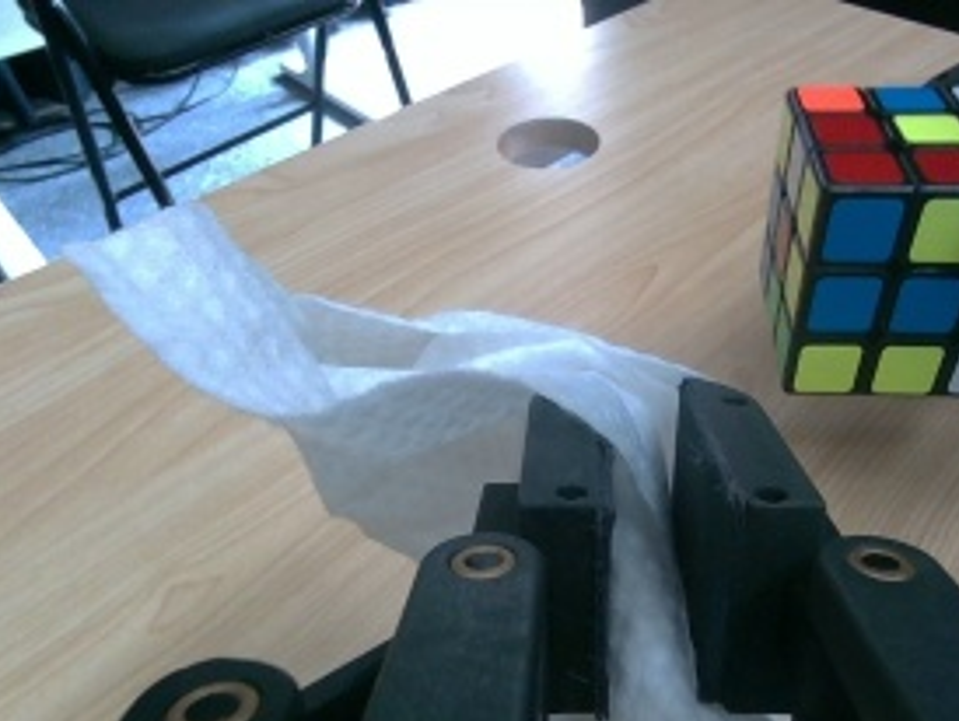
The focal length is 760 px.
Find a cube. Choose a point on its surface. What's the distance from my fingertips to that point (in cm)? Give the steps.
Where the fingertips would meet: at (631, 471), depth ≈ 11.4 cm
Cube: at (894, 239), depth ≈ 15.8 cm
Ahead = object depth − fingertip depth = 15.8 − 11.4 = 4.4 cm
Right of the fingertips ≈ 5.9 cm
Down from the fingertips ≈ -4.5 cm
Straight-line distance = √(ahead² + right² + down²) = √(4.4² + 5.9² + (-4.5)²) = 8.6 cm
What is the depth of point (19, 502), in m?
0.232
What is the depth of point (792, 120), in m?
0.183
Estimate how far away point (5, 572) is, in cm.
21.5
